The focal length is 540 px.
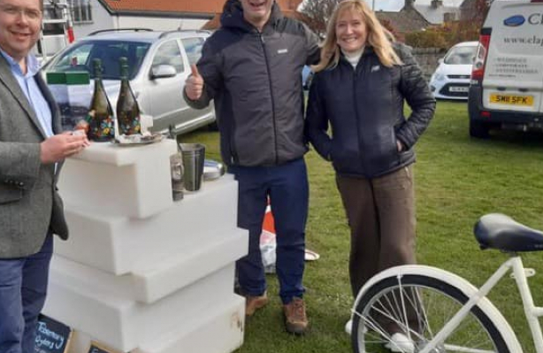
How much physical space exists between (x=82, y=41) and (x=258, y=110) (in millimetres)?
5616

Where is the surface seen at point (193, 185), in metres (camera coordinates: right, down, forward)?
(-0.40, 0.05, 2.73)

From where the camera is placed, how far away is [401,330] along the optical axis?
2864 mm

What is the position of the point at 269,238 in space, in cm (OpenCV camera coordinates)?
(-2, 48, 418)

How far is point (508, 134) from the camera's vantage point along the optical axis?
9.26 metres

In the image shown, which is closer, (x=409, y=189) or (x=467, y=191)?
(x=409, y=189)

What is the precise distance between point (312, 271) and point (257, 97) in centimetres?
166

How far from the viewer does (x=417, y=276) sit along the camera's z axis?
2.37m

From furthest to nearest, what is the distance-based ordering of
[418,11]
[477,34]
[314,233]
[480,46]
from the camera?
[418,11], [477,34], [480,46], [314,233]

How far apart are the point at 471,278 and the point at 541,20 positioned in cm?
507

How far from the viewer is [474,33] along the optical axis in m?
22.8

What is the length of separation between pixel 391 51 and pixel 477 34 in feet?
72.6

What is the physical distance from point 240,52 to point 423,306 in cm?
163

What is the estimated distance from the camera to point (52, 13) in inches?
387

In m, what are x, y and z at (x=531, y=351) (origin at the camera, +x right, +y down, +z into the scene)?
(1.45, 0.98, 3.05)

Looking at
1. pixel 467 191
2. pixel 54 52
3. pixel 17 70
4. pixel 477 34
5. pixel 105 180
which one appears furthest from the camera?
pixel 477 34

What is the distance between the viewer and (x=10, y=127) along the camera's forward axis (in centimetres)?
185

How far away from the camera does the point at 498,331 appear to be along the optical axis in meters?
2.16

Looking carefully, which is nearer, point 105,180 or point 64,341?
point 105,180

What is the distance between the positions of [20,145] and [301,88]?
1.73 meters

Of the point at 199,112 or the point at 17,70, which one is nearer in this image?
the point at 17,70

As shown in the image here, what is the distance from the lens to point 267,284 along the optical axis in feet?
12.9

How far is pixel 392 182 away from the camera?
112 inches
